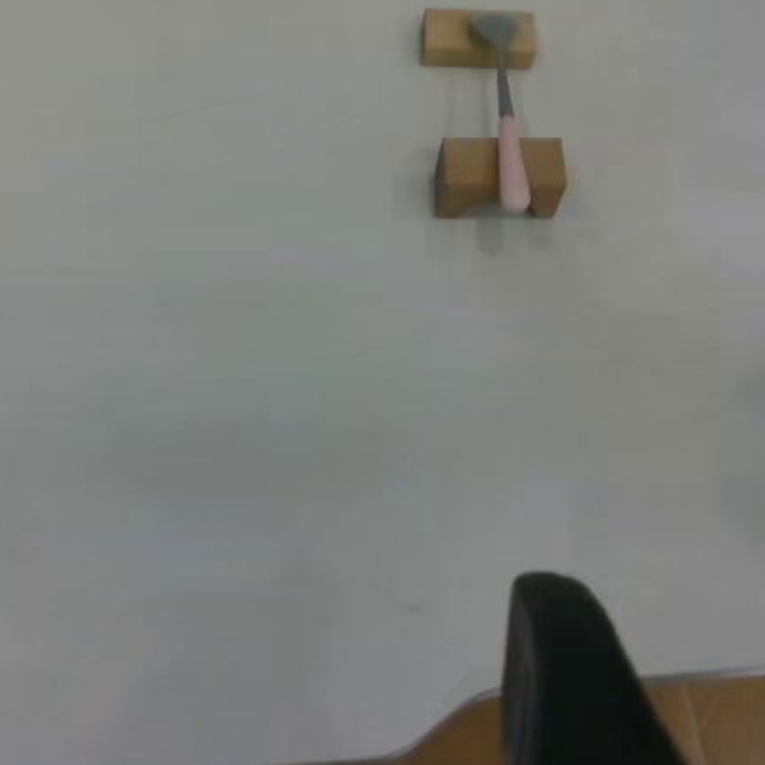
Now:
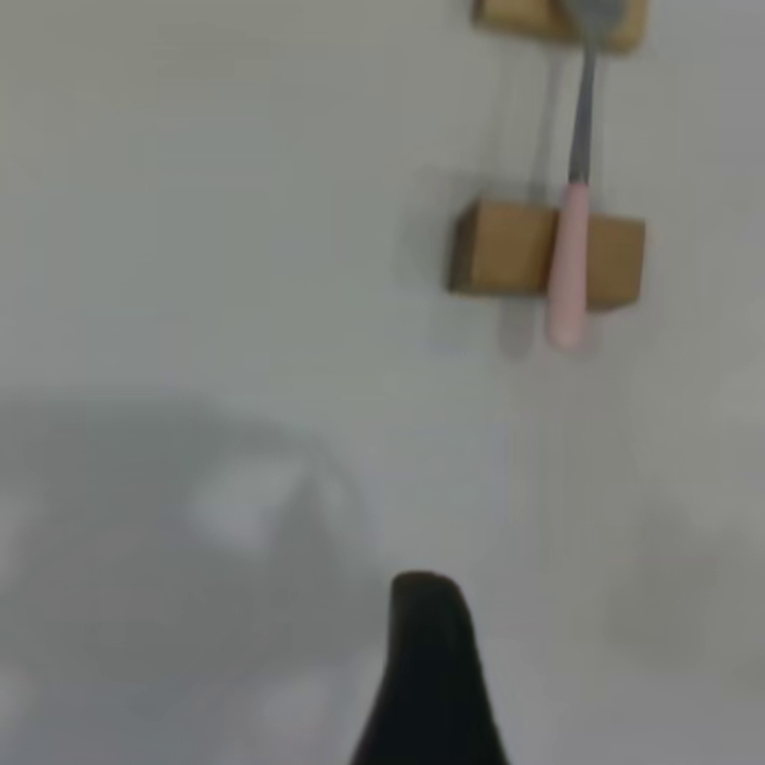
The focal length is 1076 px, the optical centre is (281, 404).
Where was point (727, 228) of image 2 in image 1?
[628, 158]
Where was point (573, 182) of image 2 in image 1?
[503, 116]
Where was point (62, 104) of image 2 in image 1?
[150, 141]
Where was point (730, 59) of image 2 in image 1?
[605, 62]
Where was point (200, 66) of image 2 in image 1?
[240, 109]
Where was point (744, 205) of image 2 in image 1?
[638, 143]
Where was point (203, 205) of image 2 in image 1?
[253, 187]
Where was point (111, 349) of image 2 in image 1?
[200, 279]
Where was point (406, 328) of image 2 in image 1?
[409, 243]
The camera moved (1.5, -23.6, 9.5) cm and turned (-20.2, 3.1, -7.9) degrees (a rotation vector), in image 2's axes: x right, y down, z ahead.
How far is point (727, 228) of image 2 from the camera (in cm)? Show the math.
Same point in image 1: (628, 158)
Lens distortion: small
Corrected for the turn = (628, 158) rotated by (20.2, -3.1, 7.9) degrees = (674, -229)
Shift in y = -229 - 228 = -457 px
Pixels from centre = -229 - 404 = -633 px
Depth = (focal length × move down - pixels from centre × move ahead) / shift = (1076 × (-23.6) - (-633) × 9.5) / (-457) = (-25393.6 - (-6013.5)) / (-457) = -19380.1 / (-457) = 42.4 cm
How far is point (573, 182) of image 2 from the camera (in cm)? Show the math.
Same point in image 1: (503, 116)
Lens distortion: small
Corrected for the turn = (503, 116) rotated by (20.2, -3.1, 7.9) degrees = (548, -308)
Shift in y = -308 - 182 = -490 px
Pixels from centre = -308 - 404 = -712 px
Depth = (focal length × move down - pixels from centre × move ahead) / shift = (1076 × (-23.6) - (-712) × 9.5) / (-490) = (-25393.6 - (-6764)) / (-490) = -18629.6 / (-490) = 38.0 cm
